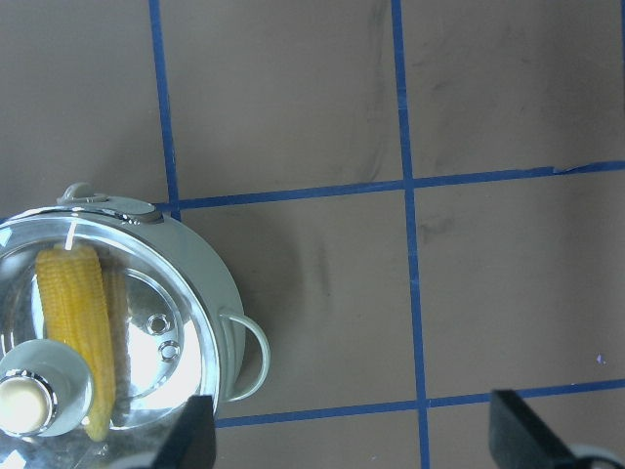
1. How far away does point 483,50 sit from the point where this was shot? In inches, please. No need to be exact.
The depth is 18 inches.
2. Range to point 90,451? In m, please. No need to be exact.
The camera is 0.39 metres from point 90,451.
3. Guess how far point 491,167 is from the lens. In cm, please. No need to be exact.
Approximately 47 centimetres.
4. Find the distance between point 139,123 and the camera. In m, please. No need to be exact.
Roughly 0.46 metres.
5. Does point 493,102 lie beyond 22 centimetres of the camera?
yes
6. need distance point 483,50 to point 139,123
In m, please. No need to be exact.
About 0.36 metres.
